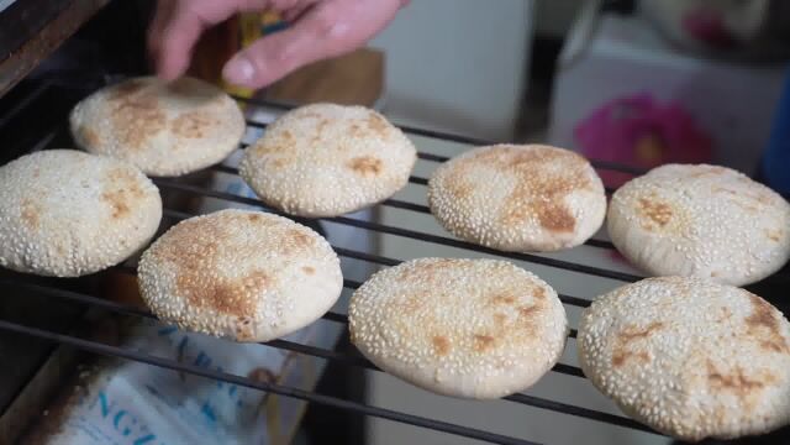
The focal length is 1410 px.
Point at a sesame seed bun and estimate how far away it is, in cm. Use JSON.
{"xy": [459, 325], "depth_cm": 62.7}
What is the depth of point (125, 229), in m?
0.683
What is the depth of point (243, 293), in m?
0.640
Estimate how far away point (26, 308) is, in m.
0.677
